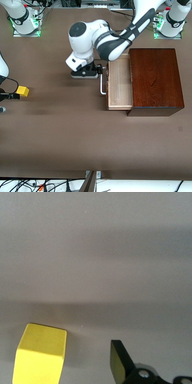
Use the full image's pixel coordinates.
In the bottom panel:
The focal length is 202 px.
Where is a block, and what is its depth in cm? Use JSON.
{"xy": [40, 364], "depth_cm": 20.6}
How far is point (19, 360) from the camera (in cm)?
20.6
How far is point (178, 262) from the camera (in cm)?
21.1
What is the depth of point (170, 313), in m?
0.230
